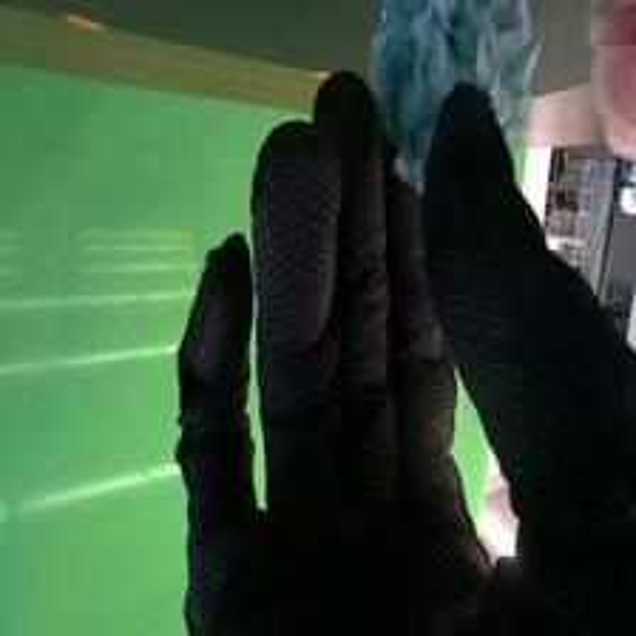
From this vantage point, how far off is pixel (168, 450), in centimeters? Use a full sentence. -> In this image, the depth of pixel (168, 450) is roughly 40.0 cm.
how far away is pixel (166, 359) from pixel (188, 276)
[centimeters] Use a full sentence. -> Pixel (166, 359) lies at a distance from pixel (188, 276) of about 6.2 cm.
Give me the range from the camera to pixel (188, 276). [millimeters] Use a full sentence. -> The distance from the camera to pixel (188, 276) is 379 mm.
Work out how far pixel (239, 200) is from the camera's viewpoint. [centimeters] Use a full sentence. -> Seen from the camera, pixel (239, 200) lies at a depth of 39.8 cm.
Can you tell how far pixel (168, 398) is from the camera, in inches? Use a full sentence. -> Pixel (168, 398) is at a depth of 15.3 in.
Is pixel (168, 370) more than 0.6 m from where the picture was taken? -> no
